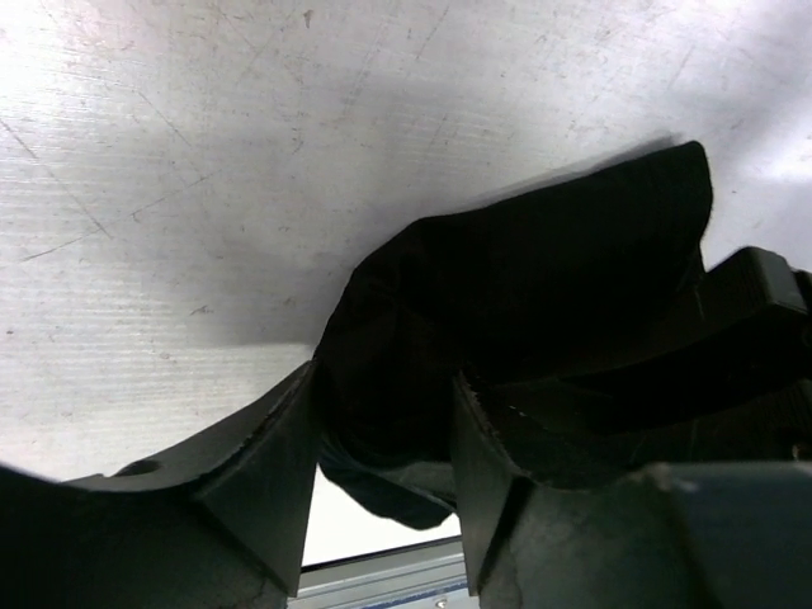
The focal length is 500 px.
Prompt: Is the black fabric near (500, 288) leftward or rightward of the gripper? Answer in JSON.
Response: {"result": "right"}

